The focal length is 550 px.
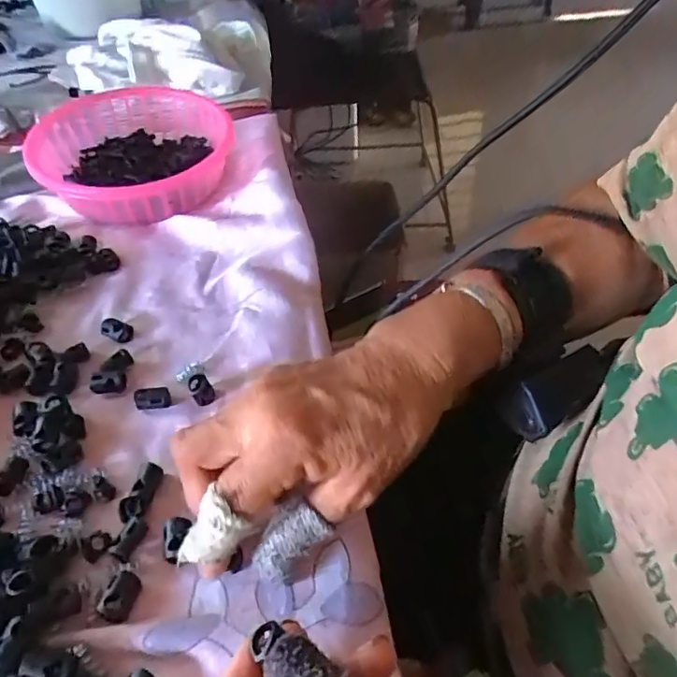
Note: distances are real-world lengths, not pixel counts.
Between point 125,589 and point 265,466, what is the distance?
94mm

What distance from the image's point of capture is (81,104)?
0.521 meters

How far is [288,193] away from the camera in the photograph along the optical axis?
45.3cm

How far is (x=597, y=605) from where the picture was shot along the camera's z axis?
0.222 meters

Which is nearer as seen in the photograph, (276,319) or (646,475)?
(646,475)

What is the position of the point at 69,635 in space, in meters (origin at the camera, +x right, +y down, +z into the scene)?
(-0.116, 0.128, 0.238)

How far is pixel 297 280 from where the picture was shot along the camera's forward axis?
0.404m

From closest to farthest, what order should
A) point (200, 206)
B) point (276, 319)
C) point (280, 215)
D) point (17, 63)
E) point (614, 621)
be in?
point (614, 621) → point (276, 319) → point (280, 215) → point (200, 206) → point (17, 63)

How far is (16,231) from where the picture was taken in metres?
0.437

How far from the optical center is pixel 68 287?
409 millimetres

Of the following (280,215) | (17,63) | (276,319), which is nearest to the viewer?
(276,319)

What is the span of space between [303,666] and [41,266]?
1.143 feet

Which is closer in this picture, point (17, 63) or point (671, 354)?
point (671, 354)

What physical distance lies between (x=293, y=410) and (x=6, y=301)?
0.276m

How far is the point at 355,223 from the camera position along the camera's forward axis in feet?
3.511

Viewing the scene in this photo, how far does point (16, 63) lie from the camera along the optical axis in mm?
838

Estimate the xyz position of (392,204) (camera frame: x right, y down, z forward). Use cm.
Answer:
(10.6, -26.4, 108.7)

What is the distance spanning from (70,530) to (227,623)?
0.314 ft

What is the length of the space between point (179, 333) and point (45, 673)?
0.205m

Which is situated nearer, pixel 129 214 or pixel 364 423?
pixel 364 423

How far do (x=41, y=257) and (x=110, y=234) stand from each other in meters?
0.063

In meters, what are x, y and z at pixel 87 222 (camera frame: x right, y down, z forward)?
(-0.214, -0.099, 0.472)

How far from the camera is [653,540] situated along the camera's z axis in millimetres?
201
